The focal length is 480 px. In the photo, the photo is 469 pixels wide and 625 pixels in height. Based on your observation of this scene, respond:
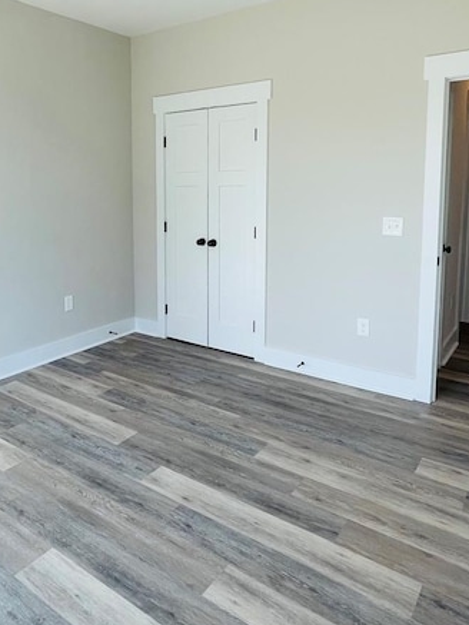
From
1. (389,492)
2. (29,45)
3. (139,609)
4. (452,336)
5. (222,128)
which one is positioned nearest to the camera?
(139,609)

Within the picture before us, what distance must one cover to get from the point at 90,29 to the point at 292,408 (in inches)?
136

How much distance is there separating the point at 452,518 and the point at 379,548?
0.43m

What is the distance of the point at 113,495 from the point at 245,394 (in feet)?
4.52

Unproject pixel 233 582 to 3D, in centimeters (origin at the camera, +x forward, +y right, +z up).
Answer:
(201, -3, -97)

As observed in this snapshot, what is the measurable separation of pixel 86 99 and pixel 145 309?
2.08 meters

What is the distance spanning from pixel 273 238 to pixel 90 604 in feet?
8.95

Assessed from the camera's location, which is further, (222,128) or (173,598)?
(222,128)

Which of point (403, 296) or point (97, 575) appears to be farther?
point (403, 296)

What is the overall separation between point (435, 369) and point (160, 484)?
2.02 meters

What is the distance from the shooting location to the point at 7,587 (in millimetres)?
1887

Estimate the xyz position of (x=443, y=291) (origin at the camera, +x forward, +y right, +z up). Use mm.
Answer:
(3928, 1548, 216)

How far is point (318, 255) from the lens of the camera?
12.3 feet

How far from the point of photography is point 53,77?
349cm

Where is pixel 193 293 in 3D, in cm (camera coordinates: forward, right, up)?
(446, -40, 21)

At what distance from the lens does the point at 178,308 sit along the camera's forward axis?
4592 mm

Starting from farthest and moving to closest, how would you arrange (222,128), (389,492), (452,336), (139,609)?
(452,336), (222,128), (389,492), (139,609)

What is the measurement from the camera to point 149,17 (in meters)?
3.62

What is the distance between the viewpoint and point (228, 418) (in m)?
3.24

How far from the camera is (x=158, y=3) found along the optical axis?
3311 mm

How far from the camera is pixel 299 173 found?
3.65 metres

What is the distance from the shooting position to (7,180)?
11.0 feet
